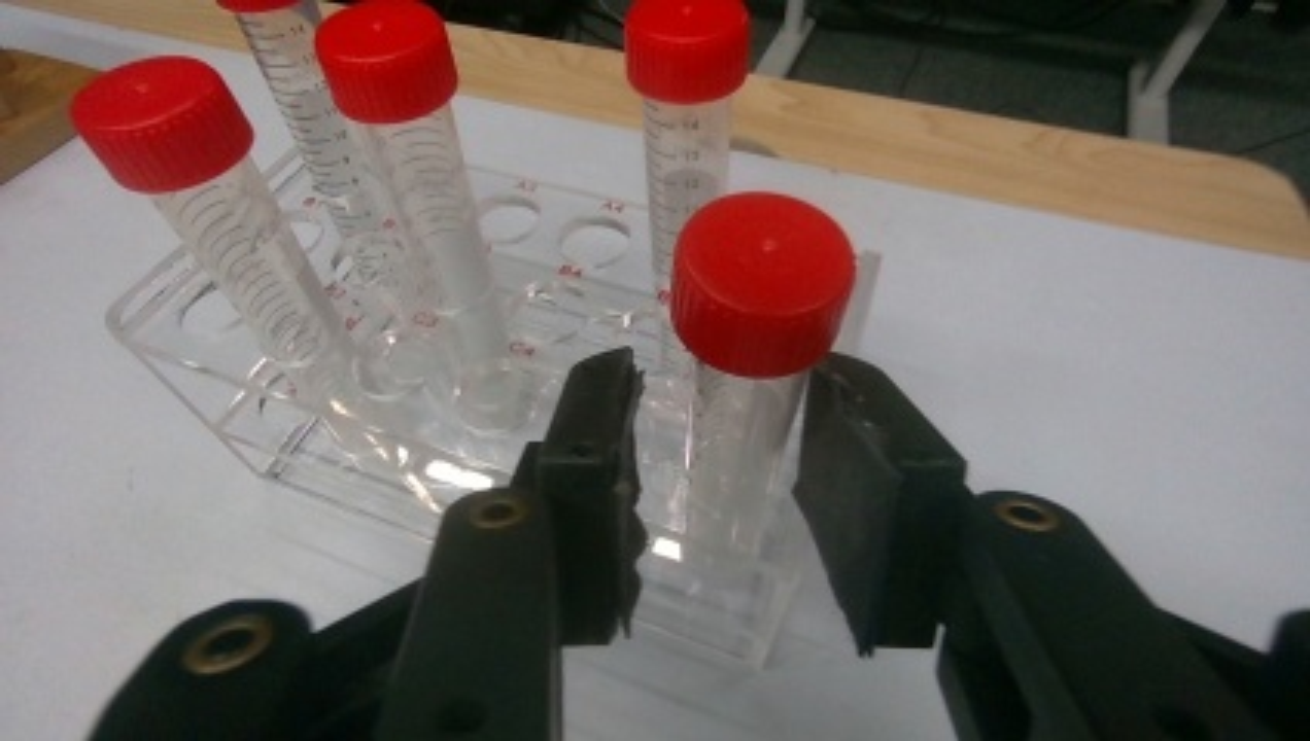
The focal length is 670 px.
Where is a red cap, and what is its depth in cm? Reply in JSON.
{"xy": [162, 125], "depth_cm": 9.4}
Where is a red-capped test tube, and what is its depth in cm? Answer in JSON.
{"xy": [767, 254], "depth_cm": 6.1}
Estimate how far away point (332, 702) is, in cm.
6.1
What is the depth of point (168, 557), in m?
0.188
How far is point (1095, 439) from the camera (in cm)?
20.5
